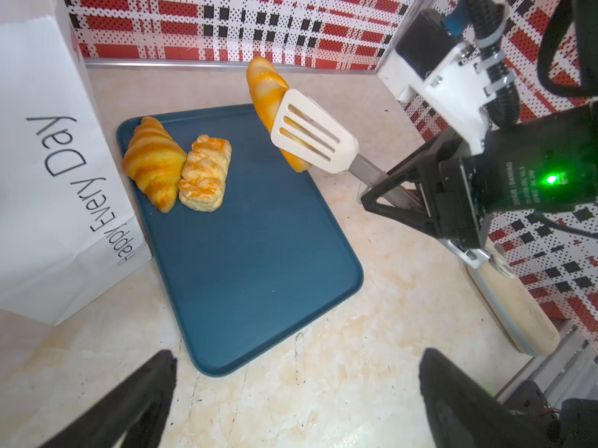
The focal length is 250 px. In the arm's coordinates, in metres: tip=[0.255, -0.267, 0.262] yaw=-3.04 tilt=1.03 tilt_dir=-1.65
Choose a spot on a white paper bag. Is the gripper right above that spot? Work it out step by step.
White paper bag: pixel (39, 240)
Where the gripper would land: (234, 379)
Gap right in the image ~ -0.157 m
Gap up in the image ~ 0.078 m
Image right, in the arm's axes = (cos(yaw), sin(yaw)) = (cos(-3.04), sin(-3.04)) = (-0.995, -0.101)
Image up, in the arm's axes = (-sin(yaw), cos(yaw)) = (0.101, -0.995)
Move = gap right * image right + gap up * image up = -0.157 * (-0.995, -0.101) + 0.078 * (0.101, -0.995) = (0.164, -0.062) m
New position = tip + move = (0.255, -0.267) + (0.164, -0.062) = (0.419, -0.329) m
Length of the move = sqrt(0.164**2 + (-0.062)**2) = 0.175 m
Lined up (within 0.02 m)? 0.175 >= 0.02, so no
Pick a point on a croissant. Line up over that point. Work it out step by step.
Croissant: pixel (154, 161)
Where the gripper would land: (234, 379)
Gap right in the image ~ -0.137 m
Gap up in the image ~ 0.234 m
Image right, in the arm's axes = (cos(yaw), sin(yaw)) = (cos(-3.04), sin(-3.04)) = (-0.995, -0.101)
Image up, in the arm's axes = (-sin(yaw), cos(yaw)) = (0.101, -0.995)
Move = gap right * image right + gap up * image up = -0.137 * (-0.995, -0.101) + 0.234 * (0.101, -0.995) = (0.160, -0.219) m
New position = tip + move = (0.255, -0.267) + (0.160, -0.219) = (0.415, -0.486) m
Length of the move = sqrt(0.160**2 + (-0.219)**2) = 0.271 m
Lined up before the move (within 0.02 m)? 0.271 >= 0.02, so no
